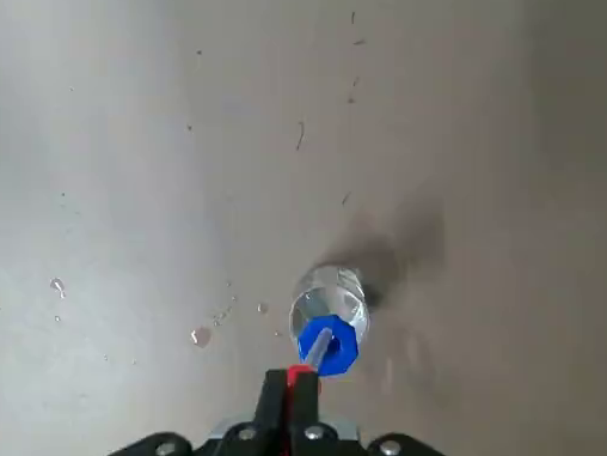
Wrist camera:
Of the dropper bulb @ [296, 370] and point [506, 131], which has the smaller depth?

The dropper bulb @ [296, 370] is closer to the camera.

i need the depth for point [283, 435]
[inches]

4.7 in from the camera.

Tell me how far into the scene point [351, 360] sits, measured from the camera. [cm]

Point [351, 360] sits about 27.0 cm away.

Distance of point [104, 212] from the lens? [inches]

14.7 in from the camera.

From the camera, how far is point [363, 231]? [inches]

Close to 14.4 in.

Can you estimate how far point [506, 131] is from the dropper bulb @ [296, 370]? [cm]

That's roughly 28.4 cm.

